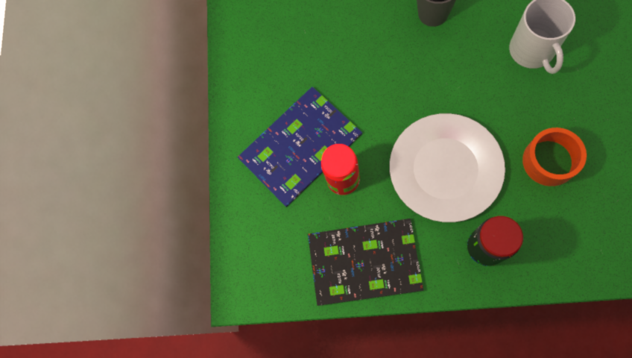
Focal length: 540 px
**Depth reading at pixel 571,69 (cm)? Roughly is fine.**
101 centimetres

**What's the distance to pixel 249,130 from the camera position (cm)? Roughly is fine.**
104 centimetres

**Can you tell me which is farther away, the jar at 495,241 or the plate at 447,168?**
the plate

**How far is pixel 591,182 from me, looking through this camera (cm)? Roughly is fine.**
95 centimetres

**I'd like to know which is nearer the camera: pixel 530,169 or pixel 67,107.**
pixel 67,107

**Based on this photo, what's the distance between the plate at 447,168 and the book at 364,262 (cm)? Roughly is fine.**
23 centimetres

